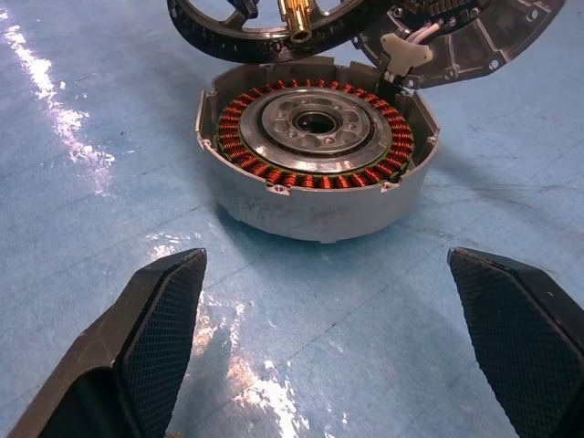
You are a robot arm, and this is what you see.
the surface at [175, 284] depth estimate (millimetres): 82
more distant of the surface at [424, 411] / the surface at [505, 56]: surface at [505, 56]
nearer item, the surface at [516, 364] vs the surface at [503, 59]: surface at [516, 364]
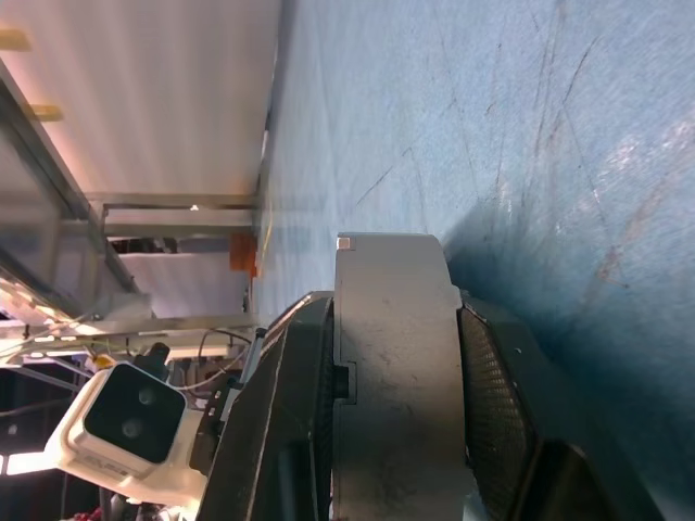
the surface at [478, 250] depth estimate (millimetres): 125
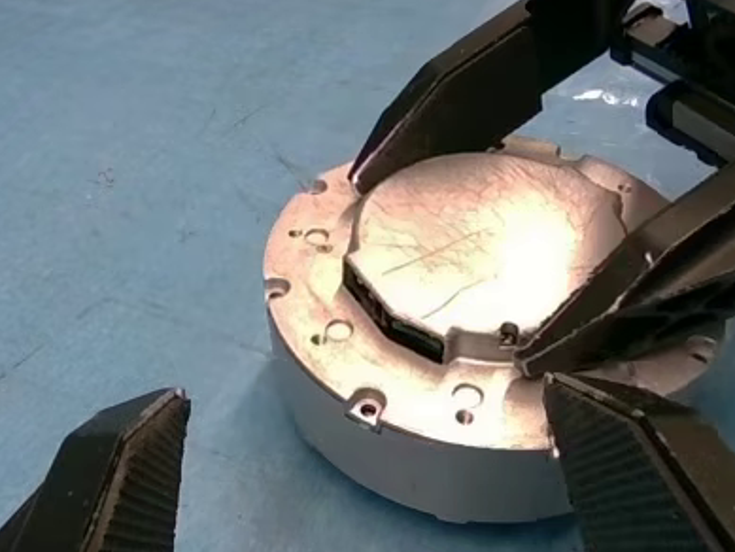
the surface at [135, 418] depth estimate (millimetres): 89
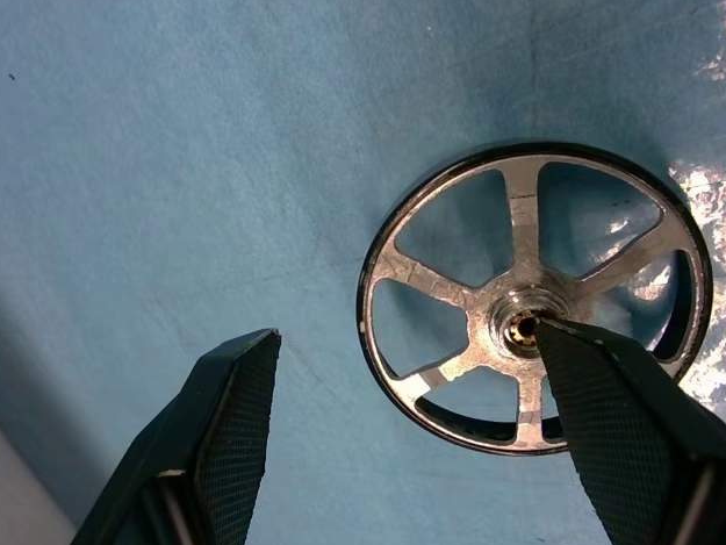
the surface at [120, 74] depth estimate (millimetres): 159
